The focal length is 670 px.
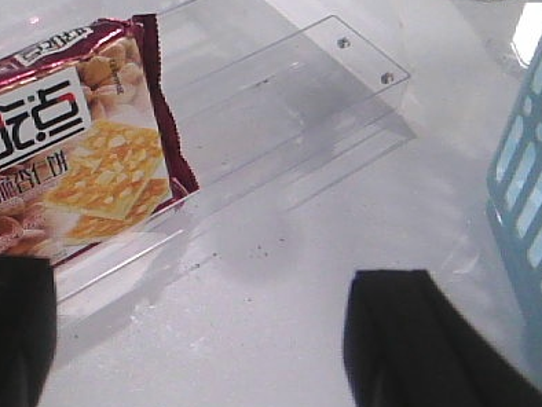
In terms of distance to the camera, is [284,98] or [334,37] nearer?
[284,98]

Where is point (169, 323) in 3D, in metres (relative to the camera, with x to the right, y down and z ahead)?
(-0.056, 0.066, 0.373)

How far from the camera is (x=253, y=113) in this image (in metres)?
0.47

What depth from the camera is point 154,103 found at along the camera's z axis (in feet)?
1.17

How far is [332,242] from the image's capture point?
415mm

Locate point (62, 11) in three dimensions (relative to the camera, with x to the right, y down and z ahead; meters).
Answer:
(-0.165, -0.152, 0.517)

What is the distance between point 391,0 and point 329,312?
0.29 metres

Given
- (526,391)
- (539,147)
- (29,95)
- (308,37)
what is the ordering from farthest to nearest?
(308,37), (539,147), (29,95), (526,391)

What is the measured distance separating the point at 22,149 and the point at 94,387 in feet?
0.42

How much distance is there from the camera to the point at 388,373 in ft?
0.29

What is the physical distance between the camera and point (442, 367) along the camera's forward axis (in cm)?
8.7

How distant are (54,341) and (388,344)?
58mm

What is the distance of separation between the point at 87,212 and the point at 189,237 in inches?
2.84

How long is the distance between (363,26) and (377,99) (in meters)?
0.08

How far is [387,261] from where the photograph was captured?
16.19 inches

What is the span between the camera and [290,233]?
416 millimetres

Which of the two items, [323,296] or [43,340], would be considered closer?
[43,340]

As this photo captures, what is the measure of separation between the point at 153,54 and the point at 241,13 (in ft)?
0.71

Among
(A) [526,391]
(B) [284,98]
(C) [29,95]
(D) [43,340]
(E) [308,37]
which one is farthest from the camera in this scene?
(E) [308,37]

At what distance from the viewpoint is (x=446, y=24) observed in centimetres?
54.8

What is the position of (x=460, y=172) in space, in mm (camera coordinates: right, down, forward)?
(124, -21, 458)

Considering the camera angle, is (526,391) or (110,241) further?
(110,241)

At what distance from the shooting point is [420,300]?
101mm
